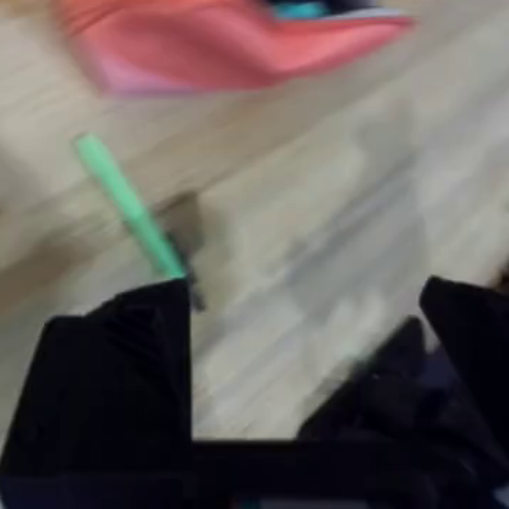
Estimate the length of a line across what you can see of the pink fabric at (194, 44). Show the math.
Actual size ≈ 19.7 cm
Edges: (69, 44), (383, 44)
Size in the image = 383 - 69 = 314 px
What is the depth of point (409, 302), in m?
0.560
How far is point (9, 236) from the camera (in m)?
0.283
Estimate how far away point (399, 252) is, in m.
0.533
